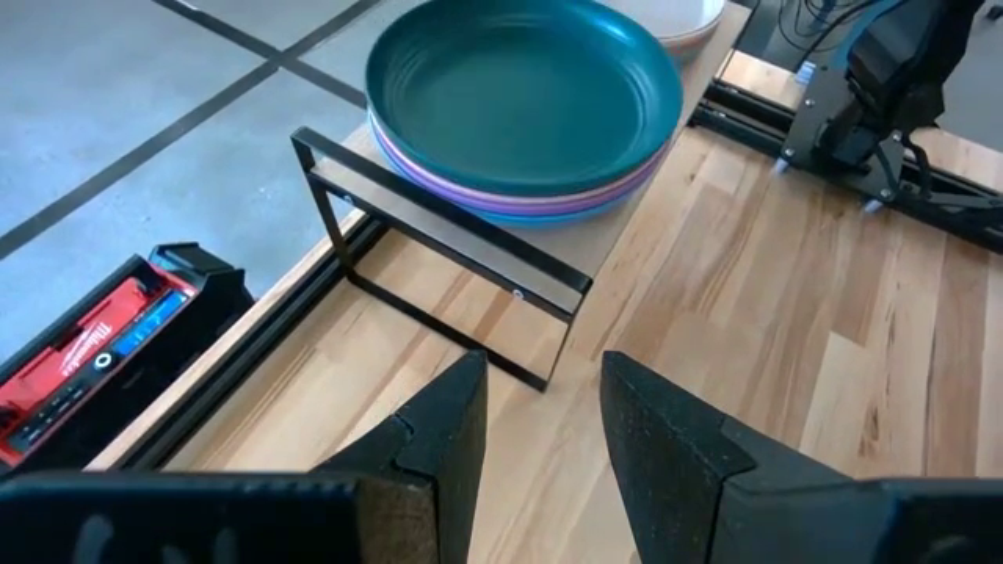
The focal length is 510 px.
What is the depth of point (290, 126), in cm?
177.5
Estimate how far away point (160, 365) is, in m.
0.933
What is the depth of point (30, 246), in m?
1.433
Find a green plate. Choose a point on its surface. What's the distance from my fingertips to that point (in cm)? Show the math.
Where the fingertips would meet: at (552, 375), depth ≈ 11.0 cm
Green plate: at (524, 88), depth ≈ 33.7 cm
Ahead = object depth - fingertip depth = 33.7 - 11.0 = 22.7 cm
Right of the fingertips ≈ 0.3 cm
Down from the fingertips ≈ -15.1 cm
Distance = √(ahead² + right² + down²) = √(22.7² + 0.3² + (-15.1)²) = 27.3 cm
